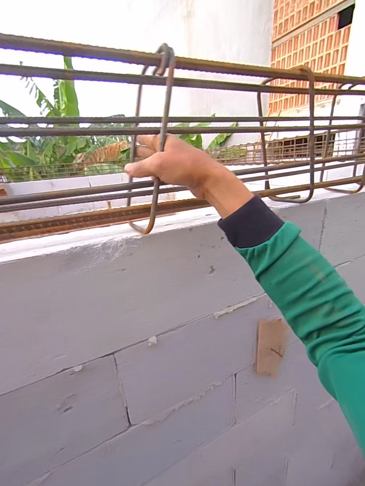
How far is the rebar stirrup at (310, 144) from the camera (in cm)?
45.6
